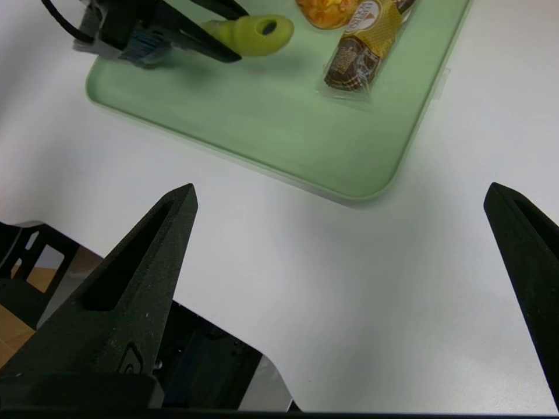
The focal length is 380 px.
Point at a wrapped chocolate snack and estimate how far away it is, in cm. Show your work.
Position in the image: (362, 46)
Endpoints: (344, 32), (388, 54)
Span in pixels = √((388 - 344)² + (54 - 32)²) = 49 px
Real span ≈ 4.4 cm
Depth = focal length × real span / span in pixels = 380 × 4.4 / 49 = 34.1 cm
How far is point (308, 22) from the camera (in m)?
0.373
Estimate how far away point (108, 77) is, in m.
0.441
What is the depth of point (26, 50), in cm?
50.5
